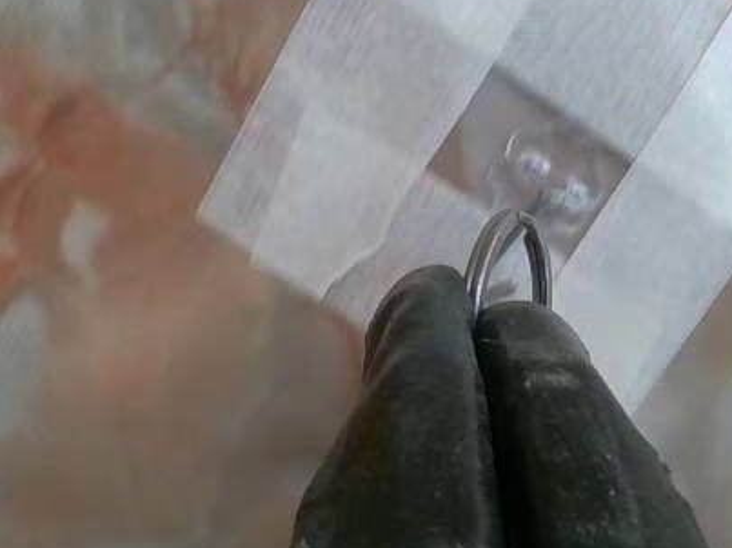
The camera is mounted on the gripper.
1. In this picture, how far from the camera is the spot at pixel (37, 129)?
approximately 124 millimeters
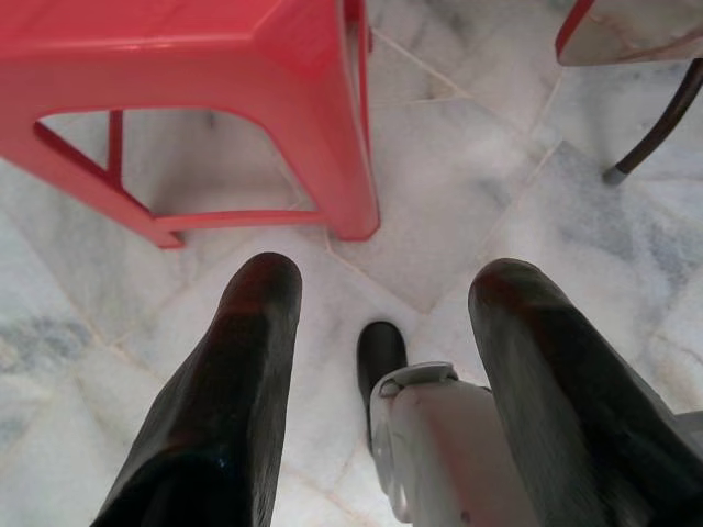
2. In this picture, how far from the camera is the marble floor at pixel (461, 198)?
approximately 656 millimeters
